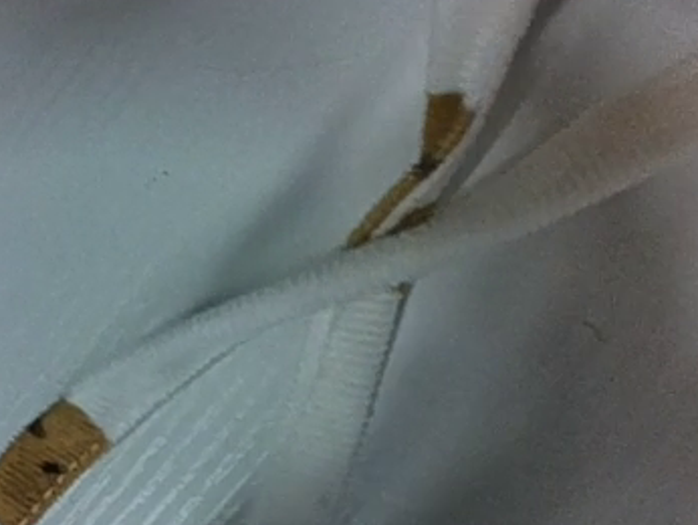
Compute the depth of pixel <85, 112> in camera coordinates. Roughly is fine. about 5 in
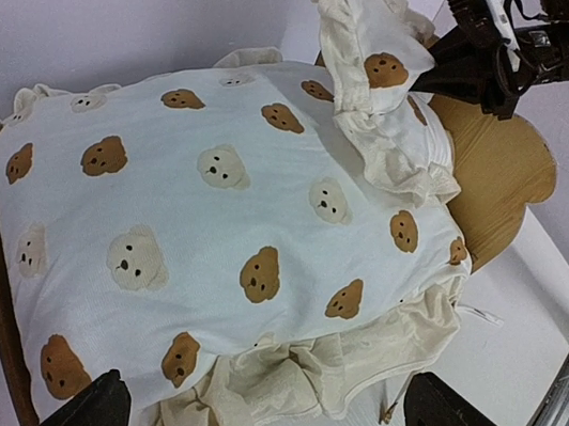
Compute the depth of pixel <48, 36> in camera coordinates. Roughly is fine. about 14 in
